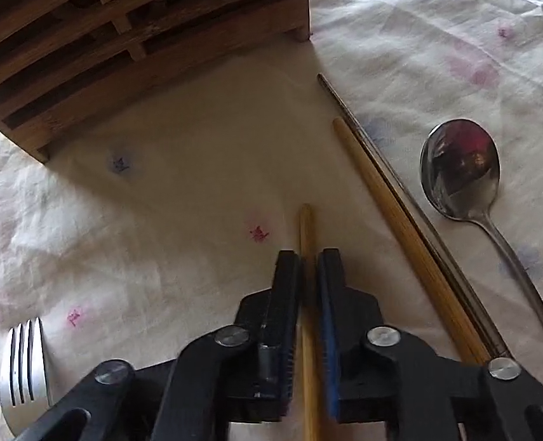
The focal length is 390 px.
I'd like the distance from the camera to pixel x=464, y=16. 15.5 cm
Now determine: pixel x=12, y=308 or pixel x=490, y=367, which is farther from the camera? pixel x=12, y=308
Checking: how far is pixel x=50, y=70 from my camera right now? 12.1 cm
